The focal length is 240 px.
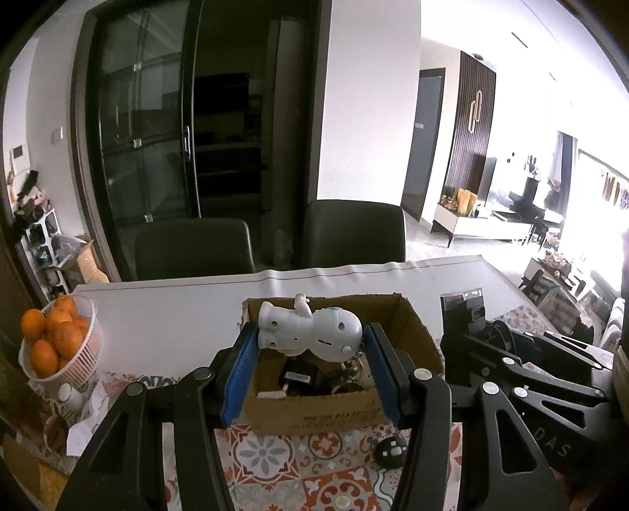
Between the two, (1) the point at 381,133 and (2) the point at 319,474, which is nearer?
(2) the point at 319,474

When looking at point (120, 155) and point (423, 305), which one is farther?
point (120, 155)

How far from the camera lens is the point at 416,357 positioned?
30.0 cm

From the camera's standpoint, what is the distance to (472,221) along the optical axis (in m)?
2.25

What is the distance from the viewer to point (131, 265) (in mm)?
1480

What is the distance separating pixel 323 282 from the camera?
1.996 ft

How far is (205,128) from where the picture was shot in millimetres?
2264

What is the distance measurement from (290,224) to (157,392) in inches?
65.70

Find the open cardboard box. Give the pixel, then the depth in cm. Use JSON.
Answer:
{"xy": [413, 326], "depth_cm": 31.5}

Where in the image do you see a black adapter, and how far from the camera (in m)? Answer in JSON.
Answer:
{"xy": [299, 375], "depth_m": 0.337}

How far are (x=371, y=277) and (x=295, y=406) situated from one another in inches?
18.61

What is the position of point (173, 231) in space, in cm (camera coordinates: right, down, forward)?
(-38.5, -9.9, 58.8)

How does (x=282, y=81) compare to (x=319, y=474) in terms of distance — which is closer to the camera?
(x=319, y=474)

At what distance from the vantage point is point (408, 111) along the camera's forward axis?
3.872 feet

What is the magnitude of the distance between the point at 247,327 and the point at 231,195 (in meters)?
3.17

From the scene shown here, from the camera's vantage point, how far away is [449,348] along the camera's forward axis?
12.3 cm

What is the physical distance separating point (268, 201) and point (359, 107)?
2.817 ft

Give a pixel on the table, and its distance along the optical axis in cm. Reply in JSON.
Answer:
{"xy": [165, 315], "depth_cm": 46.6}

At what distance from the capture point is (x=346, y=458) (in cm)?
26.6

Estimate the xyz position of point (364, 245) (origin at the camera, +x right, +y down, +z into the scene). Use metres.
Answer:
(0.185, -0.077, 0.833)
